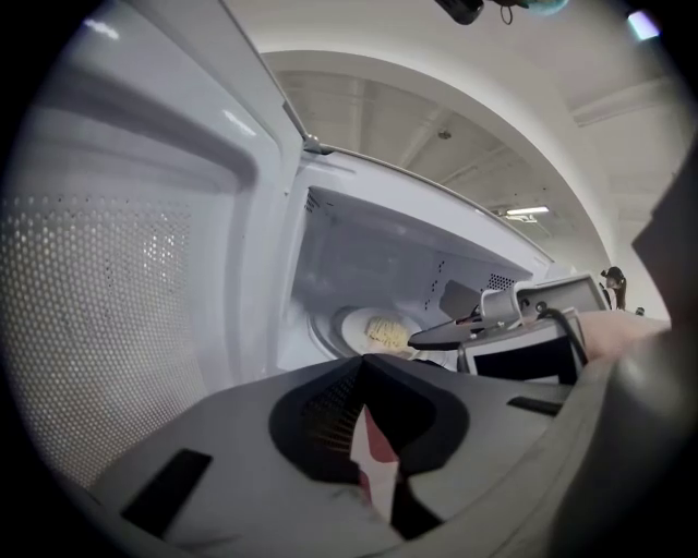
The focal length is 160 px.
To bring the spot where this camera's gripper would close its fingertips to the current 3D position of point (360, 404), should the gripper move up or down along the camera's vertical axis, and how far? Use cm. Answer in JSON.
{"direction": "down", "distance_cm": 3.6}

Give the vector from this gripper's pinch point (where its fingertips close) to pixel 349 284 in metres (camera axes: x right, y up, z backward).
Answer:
(-0.024, 0.031, -0.288)

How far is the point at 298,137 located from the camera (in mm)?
80

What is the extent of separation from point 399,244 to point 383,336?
0.747 ft

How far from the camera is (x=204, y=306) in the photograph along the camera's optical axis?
64mm

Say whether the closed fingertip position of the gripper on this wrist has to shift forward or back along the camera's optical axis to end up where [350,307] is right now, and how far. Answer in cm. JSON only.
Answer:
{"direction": "forward", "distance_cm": 21.9}

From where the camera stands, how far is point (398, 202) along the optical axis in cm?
11.9

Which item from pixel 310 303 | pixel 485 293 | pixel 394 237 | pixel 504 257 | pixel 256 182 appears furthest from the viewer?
pixel 394 237

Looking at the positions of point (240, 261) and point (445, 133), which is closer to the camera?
point (240, 261)

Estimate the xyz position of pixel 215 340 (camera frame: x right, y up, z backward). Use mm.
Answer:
(-81, -38, -74)

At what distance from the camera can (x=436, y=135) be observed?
6.388 ft

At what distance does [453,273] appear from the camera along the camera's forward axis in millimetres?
324

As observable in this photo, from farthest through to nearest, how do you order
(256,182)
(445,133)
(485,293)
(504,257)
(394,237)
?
(445,133) → (394,237) → (504,257) → (485,293) → (256,182)

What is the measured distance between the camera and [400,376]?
0.07 metres

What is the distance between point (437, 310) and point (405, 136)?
3.21 meters

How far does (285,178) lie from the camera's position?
87 millimetres

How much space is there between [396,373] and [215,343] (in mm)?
104

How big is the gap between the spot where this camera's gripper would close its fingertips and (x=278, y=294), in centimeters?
8.4

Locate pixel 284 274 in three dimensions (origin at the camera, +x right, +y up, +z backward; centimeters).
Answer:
(-5.9, 0.2, -12.8)

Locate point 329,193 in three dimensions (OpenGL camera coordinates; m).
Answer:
(-0.020, 0.064, -0.118)

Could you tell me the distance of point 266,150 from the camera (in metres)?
0.06

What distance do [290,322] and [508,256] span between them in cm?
27.4

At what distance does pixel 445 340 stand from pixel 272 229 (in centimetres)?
16.5

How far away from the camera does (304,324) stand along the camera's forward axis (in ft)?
0.75

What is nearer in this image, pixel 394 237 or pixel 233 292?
pixel 233 292

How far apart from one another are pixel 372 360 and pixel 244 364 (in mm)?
95

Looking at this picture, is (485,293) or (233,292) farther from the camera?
(485,293)
